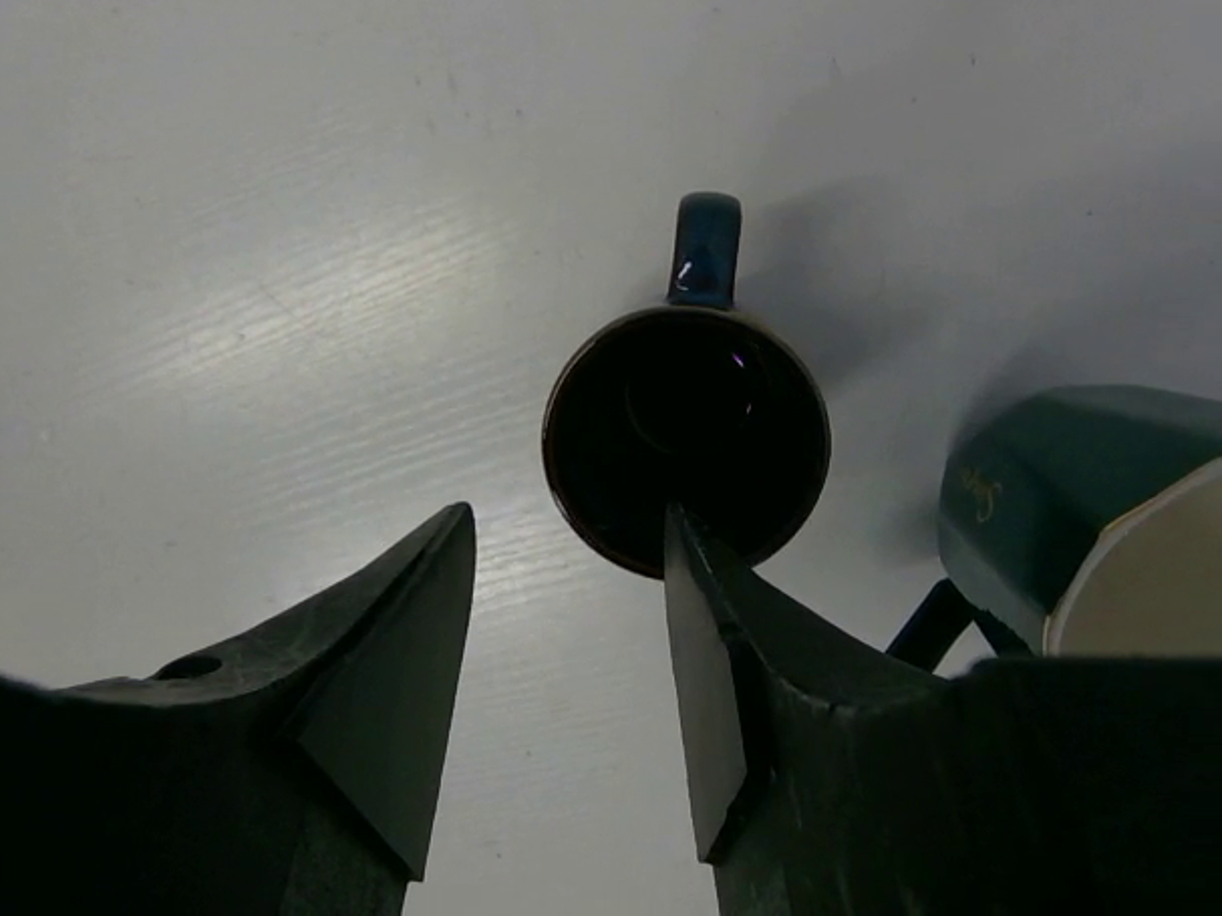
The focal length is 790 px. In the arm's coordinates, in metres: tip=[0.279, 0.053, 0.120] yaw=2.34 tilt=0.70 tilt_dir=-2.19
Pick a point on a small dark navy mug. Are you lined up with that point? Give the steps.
Small dark navy mug: pixel (683, 403)
Spot straight below the gripper: (619, 440)
Gap right in the image ≈ 0.016 m
Gap up in the image ≈ 0.008 m
Image right, in the arm's axes = (cos(yaw), sin(yaw)) = (cos(2.34), sin(2.34)) = (-0.696, 0.718)
Image up, in the arm's axes = (-sin(yaw), cos(yaw)) = (-0.718, -0.696)
Move = gap right × image right + gap up × image up = 0.016 × (-0.696, 0.718) + 0.008 × (-0.718, -0.696) = (-0.017, 0.006) m
Target = tip + move = (0.279, 0.053) + (-0.017, 0.006) = (0.262, 0.059) m
Length of the move = √((-0.017)² + 0.006²) = 0.018 m
Lined up (within 0.02 m)? 0.018 < 0.02, so yes
